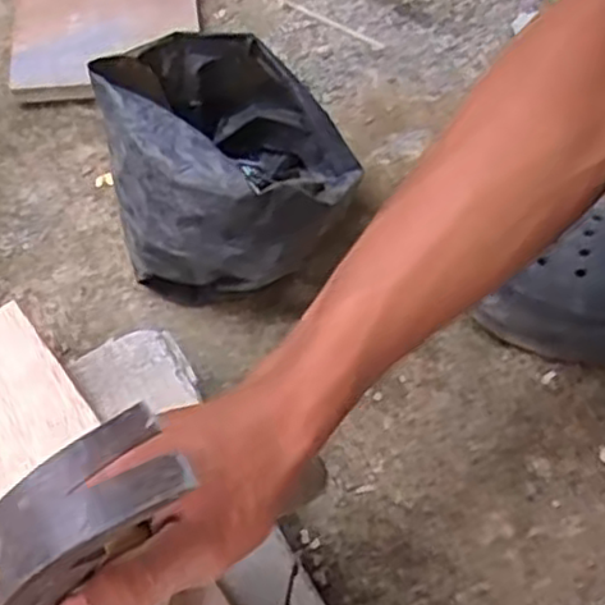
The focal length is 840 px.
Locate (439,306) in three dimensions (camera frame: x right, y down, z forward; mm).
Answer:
(61, 1, 384)

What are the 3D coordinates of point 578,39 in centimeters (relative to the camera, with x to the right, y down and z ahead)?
(12.1, -11.6, 37.3)

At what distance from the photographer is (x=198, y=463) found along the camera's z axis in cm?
34.1

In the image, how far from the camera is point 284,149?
26.82 inches

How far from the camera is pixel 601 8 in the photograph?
369 millimetres

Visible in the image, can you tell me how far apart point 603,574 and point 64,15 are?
2.059ft

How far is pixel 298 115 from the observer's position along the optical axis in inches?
26.29

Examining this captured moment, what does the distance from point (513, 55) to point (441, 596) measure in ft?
1.085

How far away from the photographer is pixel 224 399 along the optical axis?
0.369m

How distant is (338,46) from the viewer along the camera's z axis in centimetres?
78.4

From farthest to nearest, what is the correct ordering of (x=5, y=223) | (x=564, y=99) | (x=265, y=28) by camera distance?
(x=265, y=28) > (x=5, y=223) > (x=564, y=99)

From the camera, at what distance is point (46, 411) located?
49.0 centimetres

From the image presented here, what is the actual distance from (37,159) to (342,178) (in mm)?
274

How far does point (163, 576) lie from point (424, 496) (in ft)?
0.940

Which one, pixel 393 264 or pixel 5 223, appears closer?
pixel 393 264

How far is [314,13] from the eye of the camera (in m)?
0.808

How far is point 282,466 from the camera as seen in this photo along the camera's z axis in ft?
1.167

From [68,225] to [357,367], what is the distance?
0.383 metres

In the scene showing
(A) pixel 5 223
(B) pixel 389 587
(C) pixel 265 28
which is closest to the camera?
(B) pixel 389 587

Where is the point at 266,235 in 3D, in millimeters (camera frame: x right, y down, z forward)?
(-25, -45, 565)

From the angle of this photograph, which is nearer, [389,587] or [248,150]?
[389,587]

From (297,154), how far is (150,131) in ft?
0.520
